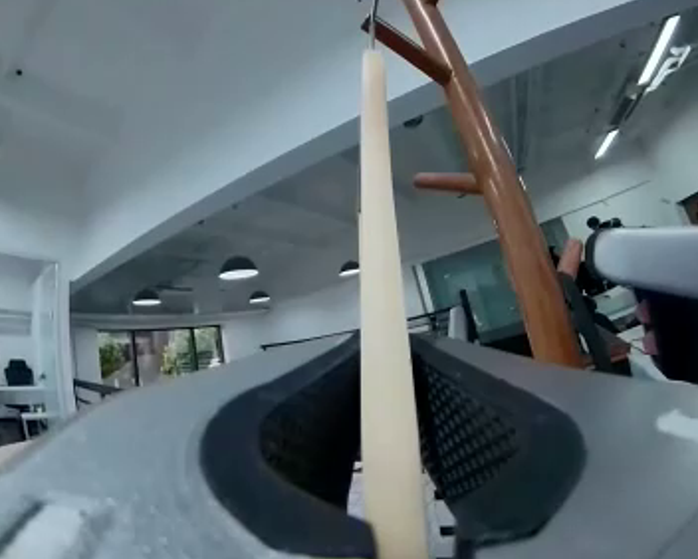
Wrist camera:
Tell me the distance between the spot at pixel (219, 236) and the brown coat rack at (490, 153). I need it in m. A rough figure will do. about 5.47 m
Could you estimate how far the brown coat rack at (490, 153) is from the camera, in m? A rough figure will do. about 0.19 m
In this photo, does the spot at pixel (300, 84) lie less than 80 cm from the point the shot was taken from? nope
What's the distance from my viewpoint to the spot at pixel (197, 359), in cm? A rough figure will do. about 646 cm
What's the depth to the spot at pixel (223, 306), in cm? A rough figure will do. about 645 cm
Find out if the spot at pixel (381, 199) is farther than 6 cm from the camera yep
